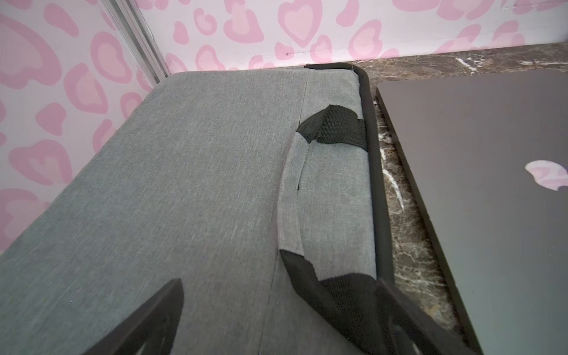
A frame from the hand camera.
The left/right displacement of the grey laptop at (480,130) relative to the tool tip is 21.1 cm to the right.
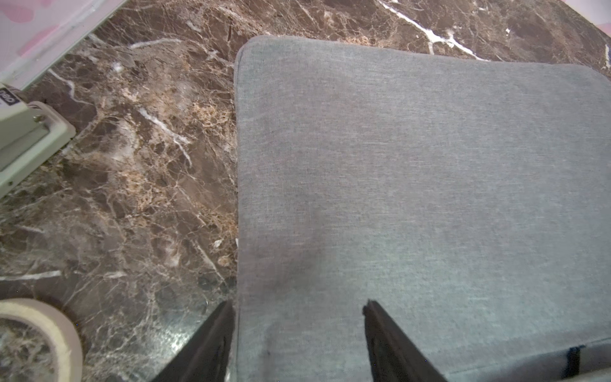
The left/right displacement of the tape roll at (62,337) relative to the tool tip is 14.8 cm to the left.
